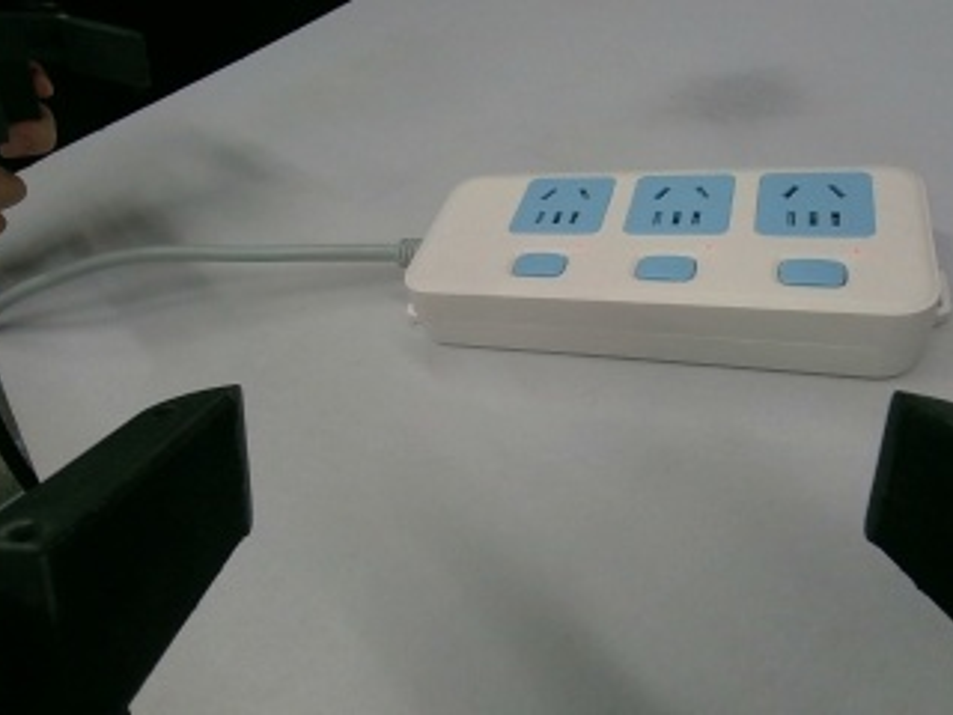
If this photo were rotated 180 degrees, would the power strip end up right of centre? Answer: no
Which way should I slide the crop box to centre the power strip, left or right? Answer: right
